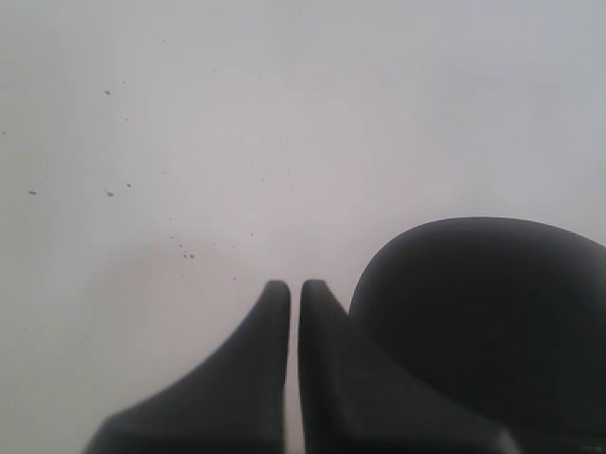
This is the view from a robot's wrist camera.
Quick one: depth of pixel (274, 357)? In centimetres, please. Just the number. 7.8
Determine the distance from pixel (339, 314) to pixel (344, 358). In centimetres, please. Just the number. 1.8
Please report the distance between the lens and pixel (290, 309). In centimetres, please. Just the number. 9.7
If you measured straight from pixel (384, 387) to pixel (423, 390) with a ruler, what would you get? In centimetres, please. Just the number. 0.6
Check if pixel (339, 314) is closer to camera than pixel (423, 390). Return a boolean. false
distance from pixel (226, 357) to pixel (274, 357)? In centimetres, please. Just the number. 0.8
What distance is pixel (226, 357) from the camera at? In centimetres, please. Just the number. 7.7
